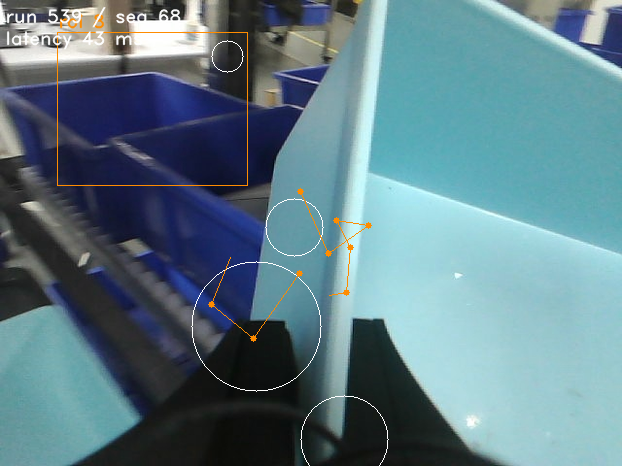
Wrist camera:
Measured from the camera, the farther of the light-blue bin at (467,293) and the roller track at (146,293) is the roller track.
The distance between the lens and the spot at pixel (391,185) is 23.7cm.
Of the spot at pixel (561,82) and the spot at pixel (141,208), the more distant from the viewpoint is the spot at pixel (141,208).
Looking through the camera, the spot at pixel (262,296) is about 19.4cm away.
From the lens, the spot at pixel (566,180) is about 24.3cm away.
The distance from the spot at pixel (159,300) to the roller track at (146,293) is 2.8cm.
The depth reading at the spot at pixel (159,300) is 69.3cm.
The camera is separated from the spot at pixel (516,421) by 20.0cm.
